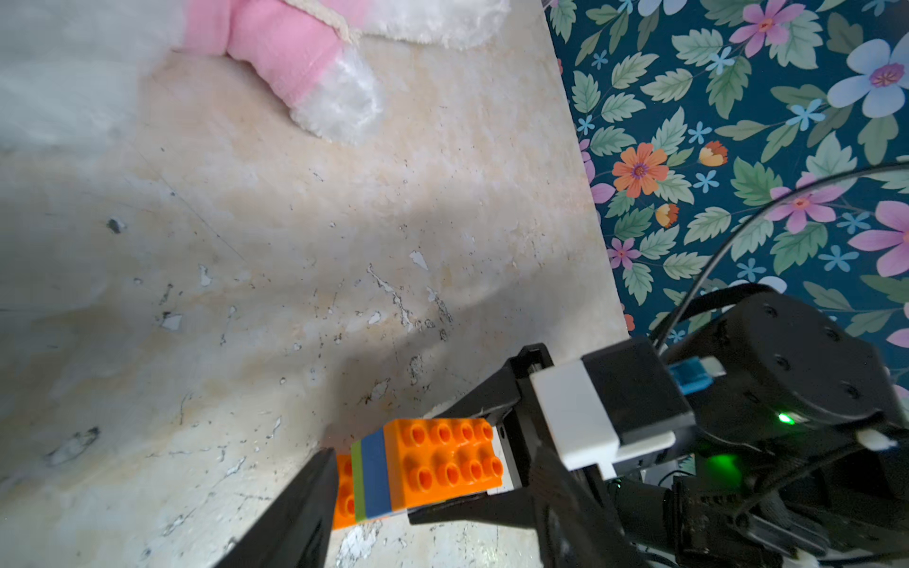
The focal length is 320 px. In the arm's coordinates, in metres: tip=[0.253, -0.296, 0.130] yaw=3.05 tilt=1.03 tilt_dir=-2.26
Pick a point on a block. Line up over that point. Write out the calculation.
Block: at (370, 470)
Where the gripper would land: (295, 434)
Gap right in the image ~ 0.006 m
Gap up in the image ~ -0.009 m
Image right, in the arm's axes = (cos(yaw), sin(yaw)) = (cos(3.05), sin(3.05)) = (-0.996, 0.091)
Image up, in the arm's axes = (-sin(yaw), cos(yaw)) = (-0.091, -0.996)
Move = gap right * image right + gap up * image up = 0.006 * (-0.996, 0.091) + (-0.009) * (-0.091, -0.996) = (-0.005, 0.010) m
Target = tip + move = (0.253, -0.296) + (-0.005, 0.010) = (0.248, -0.286) m
Length of the move = sqrt((-0.005)**2 + 0.010**2) = 0.011 m
Lined up before moving (within 0.02 m)? 0.011 < 0.02, so yes
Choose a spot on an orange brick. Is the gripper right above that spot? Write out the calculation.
Orange brick: at (443, 462)
Where the gripper would land: (295, 434)
Gap right in the image ~ 0.025 m
Gap up in the image ~ -0.006 m
Image right, in the arm's axes = (cos(yaw), sin(yaw)) = (cos(3.05), sin(3.05)) = (-0.996, 0.091)
Image up, in the arm's axes = (-sin(yaw), cos(yaw)) = (-0.091, -0.996)
Move = gap right * image right + gap up * image up = 0.025 * (-0.996, 0.091) + (-0.006) * (-0.091, -0.996) = (-0.024, 0.008) m
Target = tip + move = (0.253, -0.296) + (-0.024, 0.008) = (0.229, -0.288) m
Length of the move = sqrt((-0.024)**2 + 0.008**2) = 0.025 m
Lined up (within 0.02 m)? 0.025 >= 0.02, so no
